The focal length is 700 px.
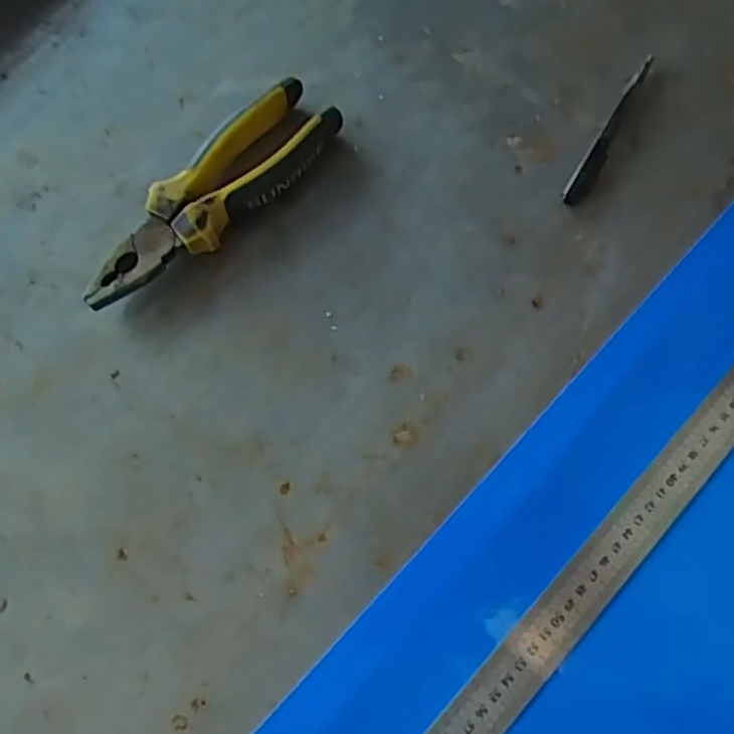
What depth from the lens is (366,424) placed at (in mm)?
400

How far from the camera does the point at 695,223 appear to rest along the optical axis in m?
0.44

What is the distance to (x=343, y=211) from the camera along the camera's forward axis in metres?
0.45

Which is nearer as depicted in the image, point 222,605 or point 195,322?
point 222,605

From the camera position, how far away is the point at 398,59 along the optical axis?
0.48m

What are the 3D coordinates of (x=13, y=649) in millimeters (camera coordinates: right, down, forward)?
(-182, 146, 363)

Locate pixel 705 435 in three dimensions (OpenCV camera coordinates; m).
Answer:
(0.190, 0.039, 0.394)

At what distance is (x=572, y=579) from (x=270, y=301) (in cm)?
23.2

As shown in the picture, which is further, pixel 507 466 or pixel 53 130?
pixel 53 130

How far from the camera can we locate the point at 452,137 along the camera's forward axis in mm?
461

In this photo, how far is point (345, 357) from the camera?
1.359 ft

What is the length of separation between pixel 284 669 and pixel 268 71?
37.8cm

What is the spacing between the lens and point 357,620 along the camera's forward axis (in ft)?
1.20

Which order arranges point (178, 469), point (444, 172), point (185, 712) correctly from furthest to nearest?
point (444, 172)
point (178, 469)
point (185, 712)

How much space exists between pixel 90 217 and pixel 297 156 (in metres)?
0.14

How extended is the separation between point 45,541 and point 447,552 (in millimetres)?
218

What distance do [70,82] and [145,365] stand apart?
21.0cm

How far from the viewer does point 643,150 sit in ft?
1.49

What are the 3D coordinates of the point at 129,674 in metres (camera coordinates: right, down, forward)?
(-0.121, 0.157, 0.359)

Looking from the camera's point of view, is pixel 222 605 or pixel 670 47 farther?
pixel 670 47

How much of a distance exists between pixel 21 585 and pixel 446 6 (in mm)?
457

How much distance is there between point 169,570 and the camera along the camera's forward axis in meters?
0.38

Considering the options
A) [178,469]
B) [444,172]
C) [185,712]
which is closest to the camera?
[185,712]
